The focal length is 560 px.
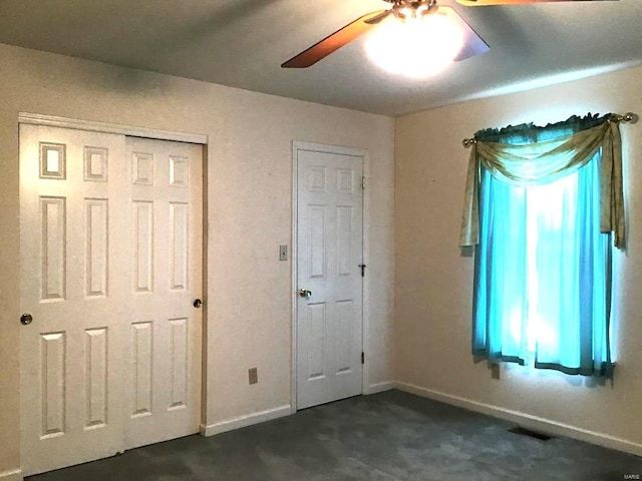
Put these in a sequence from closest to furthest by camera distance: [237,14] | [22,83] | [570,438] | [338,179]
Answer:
[237,14] → [22,83] → [570,438] → [338,179]

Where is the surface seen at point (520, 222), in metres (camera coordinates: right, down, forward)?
(1.37, -0.12, 3.88)

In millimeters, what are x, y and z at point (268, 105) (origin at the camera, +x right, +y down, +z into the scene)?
(-381, -975, 4070)

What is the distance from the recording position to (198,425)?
3.81m

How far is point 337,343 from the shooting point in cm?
452

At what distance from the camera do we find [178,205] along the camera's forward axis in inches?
146

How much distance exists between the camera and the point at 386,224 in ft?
15.9

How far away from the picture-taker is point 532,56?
3.19 m

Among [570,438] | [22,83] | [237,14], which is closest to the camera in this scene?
[237,14]

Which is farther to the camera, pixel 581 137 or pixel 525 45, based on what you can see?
pixel 581 137

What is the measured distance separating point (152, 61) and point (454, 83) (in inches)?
76.7

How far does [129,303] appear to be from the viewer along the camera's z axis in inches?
138

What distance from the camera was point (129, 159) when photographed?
350 cm

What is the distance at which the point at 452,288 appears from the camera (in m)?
4.43

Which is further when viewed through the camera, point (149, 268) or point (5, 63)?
point (149, 268)

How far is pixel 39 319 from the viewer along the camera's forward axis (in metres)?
3.15

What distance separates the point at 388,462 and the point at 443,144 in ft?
8.09

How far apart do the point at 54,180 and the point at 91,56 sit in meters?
0.74

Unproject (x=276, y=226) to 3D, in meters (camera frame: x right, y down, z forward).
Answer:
(-0.33, -0.10, 4.12)

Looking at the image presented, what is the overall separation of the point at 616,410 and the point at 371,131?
107 inches

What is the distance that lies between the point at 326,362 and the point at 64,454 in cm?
196

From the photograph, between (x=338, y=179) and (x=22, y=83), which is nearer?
(x=22, y=83)

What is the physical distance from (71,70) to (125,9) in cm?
89
